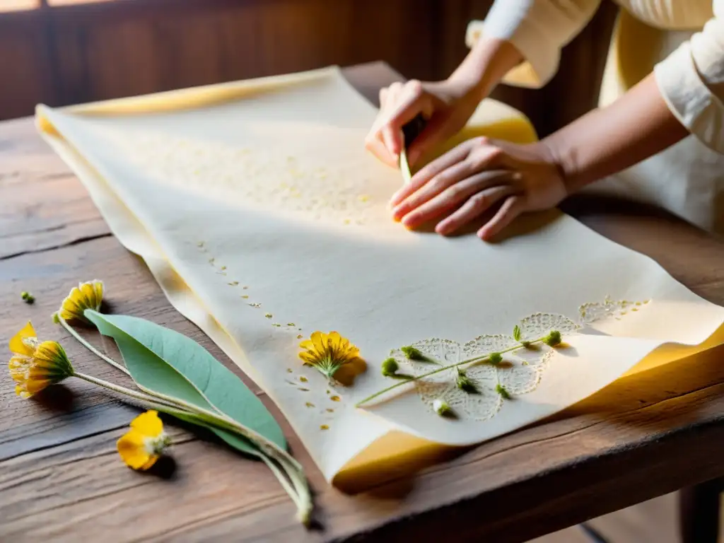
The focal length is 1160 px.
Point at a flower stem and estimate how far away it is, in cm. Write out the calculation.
Position in the image: (232, 425)
Edges: (73, 373), (310, 495)
Span in pixels = √((310 - 73)² + (495 - 373)²) = 267 px
Actual span ≈ 21.0 cm
Depth = focal length × actual span / span in pixels = 1160 × 21.0 / 267 = 91.2 cm
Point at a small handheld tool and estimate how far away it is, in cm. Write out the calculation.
Position in the image: (409, 140)
Edges: (404, 183), (420, 114)
Span in pixels = √((420 - 404)² + (183 - 114)²) = 71 px
Actual span ≈ 8.0 cm
Depth = focal length × actual span / span in pixels = 1160 × 8.0 / 71 = 130.7 cm
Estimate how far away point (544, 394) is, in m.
0.962
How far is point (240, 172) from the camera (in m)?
1.276
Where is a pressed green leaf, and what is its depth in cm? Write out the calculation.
Position in the image: (187, 375)
Edges: (89, 309), (284, 442)
Span in pixels = √((284 - 89)² + (442 - 309)²) = 236 px
Actual span ≈ 20.0 cm
Depth = focal length × actual span / span in pixels = 1160 × 20.0 / 236 = 98.3 cm
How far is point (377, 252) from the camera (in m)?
1.134
